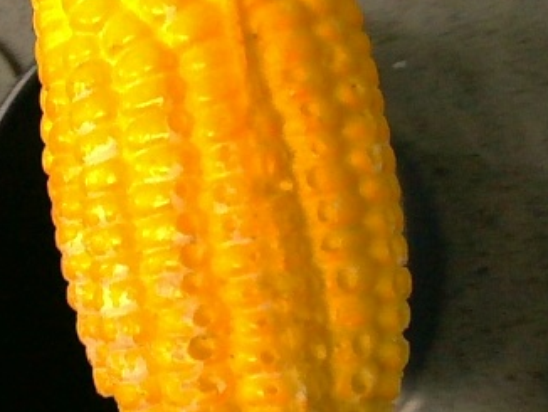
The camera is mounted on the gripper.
| farther-by the surface at <5, 125> vs the surface at <59, 83> | 0.16 metres |
| depth of the surface at <229, 157> | 0.07 metres |
| the surface at <520, 145> camera range | 0.25 metres |
| the surface at <152, 360> depth (from camera) | 0.07 metres |
| the surface at <298, 362> distance from the surface at <5, 125> | 0.20 metres |
| the surface at <298, 362> depth estimate | 0.07 metres |
| the surface at <372, 66> depth from viewpoint | 0.09 metres |
